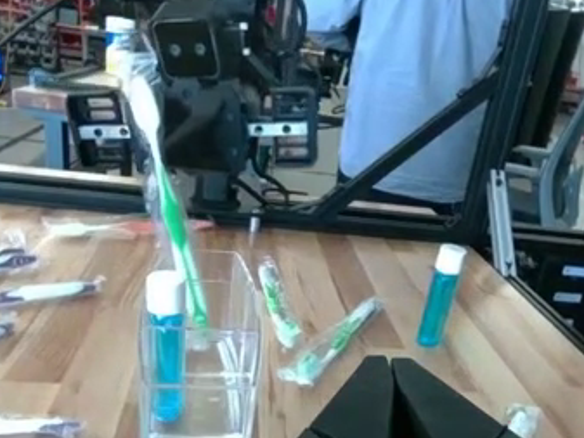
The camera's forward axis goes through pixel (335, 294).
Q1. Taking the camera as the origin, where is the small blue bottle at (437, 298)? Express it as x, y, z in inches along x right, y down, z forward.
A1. [3.8, 0.2, 21.0]

